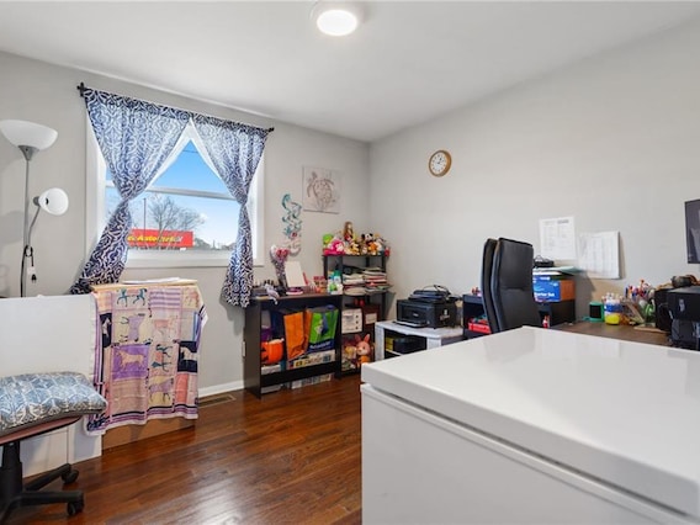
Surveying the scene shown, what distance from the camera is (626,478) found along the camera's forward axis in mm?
420

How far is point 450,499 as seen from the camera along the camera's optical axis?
607 millimetres

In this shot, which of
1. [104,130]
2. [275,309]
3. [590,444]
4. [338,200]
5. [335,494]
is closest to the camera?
[590,444]

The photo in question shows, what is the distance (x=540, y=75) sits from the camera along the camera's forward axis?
8.99 feet

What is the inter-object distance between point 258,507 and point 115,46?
2.72m

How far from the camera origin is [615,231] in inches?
93.9

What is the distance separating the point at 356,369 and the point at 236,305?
4.43ft

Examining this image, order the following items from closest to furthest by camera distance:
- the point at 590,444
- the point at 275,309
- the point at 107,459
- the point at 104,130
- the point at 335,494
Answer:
the point at 590,444
the point at 335,494
the point at 107,459
the point at 104,130
the point at 275,309

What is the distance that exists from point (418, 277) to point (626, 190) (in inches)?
71.7

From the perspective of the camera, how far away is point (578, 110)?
256 centimetres

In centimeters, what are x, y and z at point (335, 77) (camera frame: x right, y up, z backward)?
(-10, 135, -270)

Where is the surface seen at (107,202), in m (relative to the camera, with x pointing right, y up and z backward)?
(-1.78, 0.44, -2.70)

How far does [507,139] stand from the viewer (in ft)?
9.74

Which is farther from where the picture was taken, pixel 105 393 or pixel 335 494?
pixel 105 393

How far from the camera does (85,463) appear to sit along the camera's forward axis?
2052 millimetres

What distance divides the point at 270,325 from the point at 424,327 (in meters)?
1.34

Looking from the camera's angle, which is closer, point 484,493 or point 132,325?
point 484,493

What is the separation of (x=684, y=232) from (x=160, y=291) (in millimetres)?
3124

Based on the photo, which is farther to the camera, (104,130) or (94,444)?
(104,130)

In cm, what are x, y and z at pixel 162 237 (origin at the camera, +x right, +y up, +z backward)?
(-150, 20, -295)

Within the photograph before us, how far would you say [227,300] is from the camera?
10.3 feet

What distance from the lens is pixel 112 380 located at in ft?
7.25

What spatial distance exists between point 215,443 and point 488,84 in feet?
10.4
